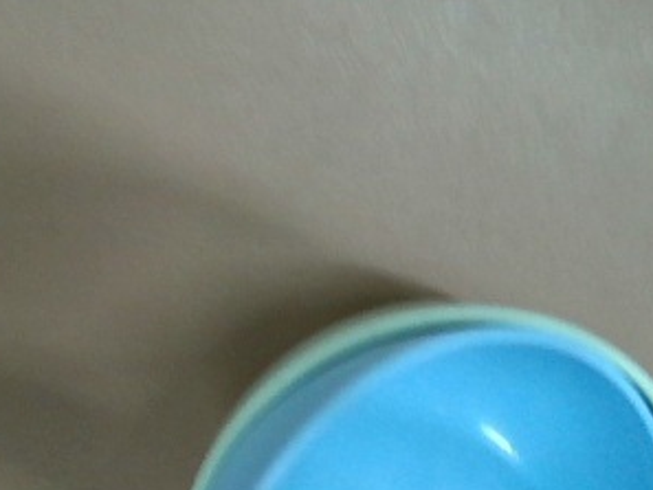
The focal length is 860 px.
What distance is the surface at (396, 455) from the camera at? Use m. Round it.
0.25 metres
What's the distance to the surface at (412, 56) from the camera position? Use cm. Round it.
24 centimetres
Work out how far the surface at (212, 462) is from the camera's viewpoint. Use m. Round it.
0.21 metres
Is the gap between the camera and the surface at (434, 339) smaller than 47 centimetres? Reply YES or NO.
YES
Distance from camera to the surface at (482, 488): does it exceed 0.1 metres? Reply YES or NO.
YES
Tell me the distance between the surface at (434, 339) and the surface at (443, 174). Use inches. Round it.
2 inches
